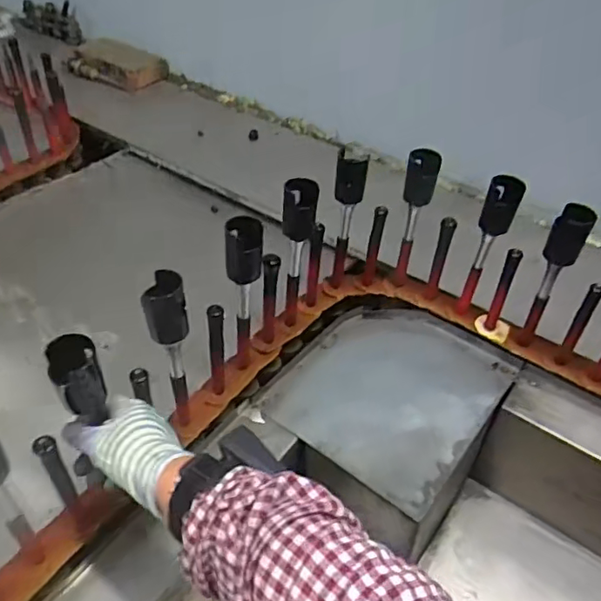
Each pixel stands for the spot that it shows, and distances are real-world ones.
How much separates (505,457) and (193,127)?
92.7 cm

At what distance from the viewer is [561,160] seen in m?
1.068

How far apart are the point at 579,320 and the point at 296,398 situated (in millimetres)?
376

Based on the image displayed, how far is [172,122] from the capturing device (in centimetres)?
129.5

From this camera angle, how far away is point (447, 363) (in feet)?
2.614

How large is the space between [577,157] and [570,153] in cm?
1.8

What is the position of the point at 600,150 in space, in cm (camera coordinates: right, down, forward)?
(52.2, -26.2, 100.3)

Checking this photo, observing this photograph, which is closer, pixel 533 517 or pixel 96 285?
pixel 533 517

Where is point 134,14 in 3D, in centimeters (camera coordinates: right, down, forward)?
(-53.5, -92.2, 185.6)

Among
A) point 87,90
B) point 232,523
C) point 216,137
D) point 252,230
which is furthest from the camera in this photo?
point 87,90

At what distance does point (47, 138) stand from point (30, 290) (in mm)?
328

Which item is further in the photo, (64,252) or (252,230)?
(64,252)

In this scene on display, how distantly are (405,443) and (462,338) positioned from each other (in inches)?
7.90

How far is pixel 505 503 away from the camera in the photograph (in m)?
0.836

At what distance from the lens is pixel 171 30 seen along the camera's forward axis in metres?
1.837

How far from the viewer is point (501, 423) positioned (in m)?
0.784

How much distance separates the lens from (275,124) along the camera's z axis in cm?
131.8

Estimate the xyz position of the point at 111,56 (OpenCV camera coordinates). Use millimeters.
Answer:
(-457, -590, 1390)

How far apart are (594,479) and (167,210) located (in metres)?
0.820

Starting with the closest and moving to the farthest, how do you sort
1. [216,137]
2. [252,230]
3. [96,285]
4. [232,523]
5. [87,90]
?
[232,523]
[252,230]
[96,285]
[216,137]
[87,90]

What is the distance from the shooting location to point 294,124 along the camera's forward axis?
130.6 centimetres

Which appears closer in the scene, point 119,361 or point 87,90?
point 119,361

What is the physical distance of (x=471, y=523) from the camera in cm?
82.0
